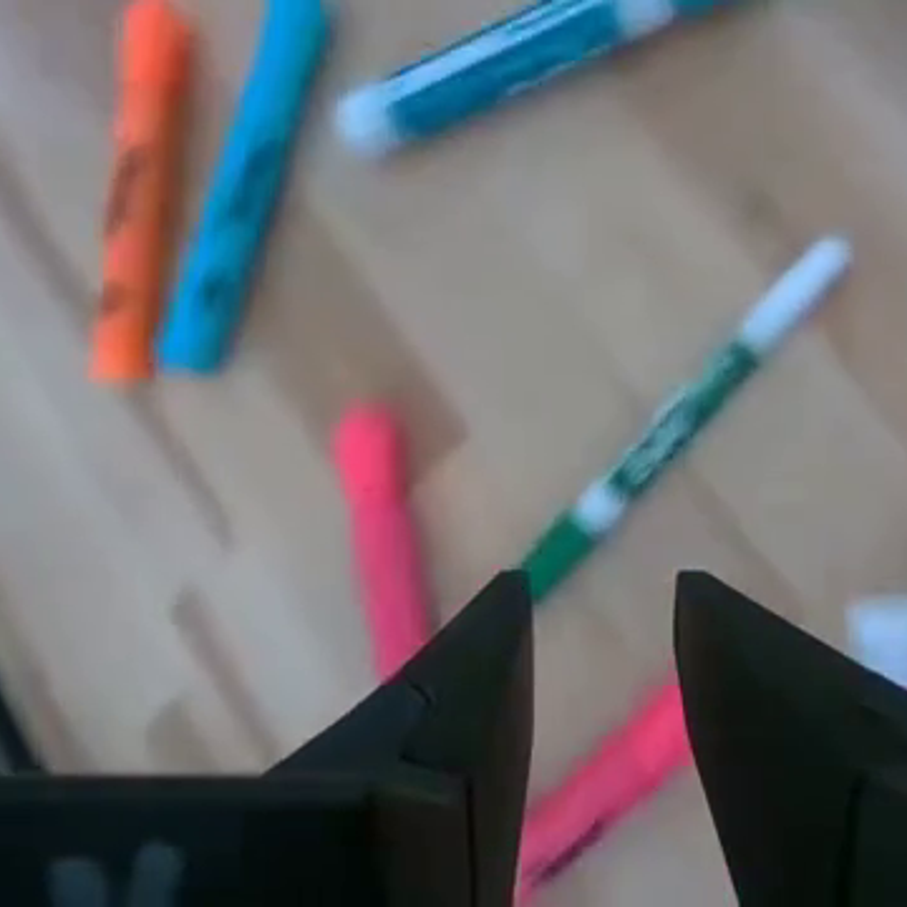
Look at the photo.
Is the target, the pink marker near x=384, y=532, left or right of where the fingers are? Left
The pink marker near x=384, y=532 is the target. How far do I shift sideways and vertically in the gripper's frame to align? 5.0cm left, then 4.5cm down
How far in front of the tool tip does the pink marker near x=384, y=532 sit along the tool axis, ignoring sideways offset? Approx. 11.2cm
